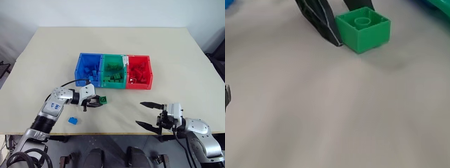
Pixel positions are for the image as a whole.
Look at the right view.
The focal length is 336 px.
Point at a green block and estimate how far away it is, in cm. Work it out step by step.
Pixel: (363, 30)
Endpoints: (341, 37), (389, 21)
Apparent size = √((389 − 341)² + (37 − 21)²) = 51 px
Physical size ≈ 4.0 cm
Distance from the camera = focal length × physical size ÷ apparent size = 336 × 4.0 ÷ 51 = 26.4 cm
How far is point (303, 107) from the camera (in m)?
0.22
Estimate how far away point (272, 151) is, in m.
0.19
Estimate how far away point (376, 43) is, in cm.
26.7
